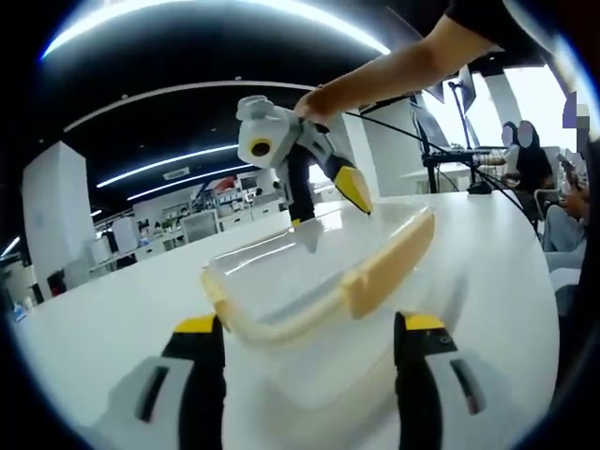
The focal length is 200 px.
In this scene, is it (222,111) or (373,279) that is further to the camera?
(222,111)

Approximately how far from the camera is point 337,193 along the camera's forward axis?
334.2 cm

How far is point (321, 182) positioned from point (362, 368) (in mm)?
6519

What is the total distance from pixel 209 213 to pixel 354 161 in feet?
11.098

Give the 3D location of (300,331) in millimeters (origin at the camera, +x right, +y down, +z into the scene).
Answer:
(-1, 44, 73)

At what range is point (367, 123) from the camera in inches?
200.51

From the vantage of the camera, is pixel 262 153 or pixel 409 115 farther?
pixel 409 115

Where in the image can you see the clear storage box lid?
(309, 266)

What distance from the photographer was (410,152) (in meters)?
4.396

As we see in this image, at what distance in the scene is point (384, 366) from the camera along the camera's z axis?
10.0 cm

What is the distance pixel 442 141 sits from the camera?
712mm

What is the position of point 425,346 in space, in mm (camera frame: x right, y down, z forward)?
(55, 56, 64)

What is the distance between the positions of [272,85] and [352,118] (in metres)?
2.249

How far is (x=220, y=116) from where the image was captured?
3277 mm

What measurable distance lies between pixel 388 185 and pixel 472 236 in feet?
18.342

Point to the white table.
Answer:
[103, 320]

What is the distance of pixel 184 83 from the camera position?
6.020ft

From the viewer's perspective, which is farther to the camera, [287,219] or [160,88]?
[160,88]

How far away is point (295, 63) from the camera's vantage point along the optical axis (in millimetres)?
2288
